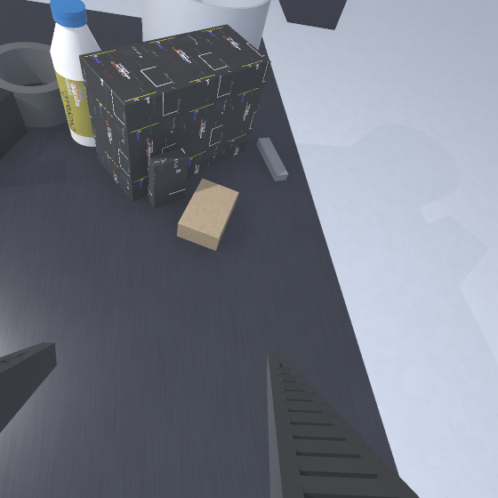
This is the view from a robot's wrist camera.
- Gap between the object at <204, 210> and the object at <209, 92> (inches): 1 inch
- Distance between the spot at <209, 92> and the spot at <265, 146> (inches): 6 inches
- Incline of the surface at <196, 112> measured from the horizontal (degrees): 90 deg
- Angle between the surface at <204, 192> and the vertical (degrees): 90 deg
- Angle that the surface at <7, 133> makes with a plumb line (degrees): 0 deg
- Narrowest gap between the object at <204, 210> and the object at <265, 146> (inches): 3 inches
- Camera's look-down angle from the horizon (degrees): 56 deg
